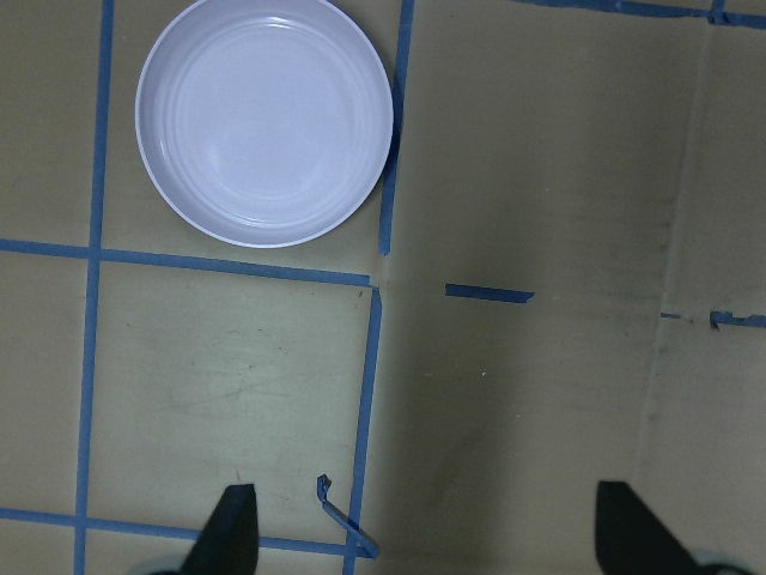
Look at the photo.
**Am I supposed to move up or down in my camera frame to point at the plate at [265, 110]?
A: up
B: down**
A

**How far must the arm move sideways so the gripper is aligned with the plate at [265, 110]?
A: 4.3 inches right
B: 4.3 inches left**
B

**Please estimate how far the plate at [265, 110] lies ahead of the gripper tips along its pointing axis.
A: 26.1 inches
B: 12.0 inches
C: 5.5 inches
D: 56.6 inches**
B

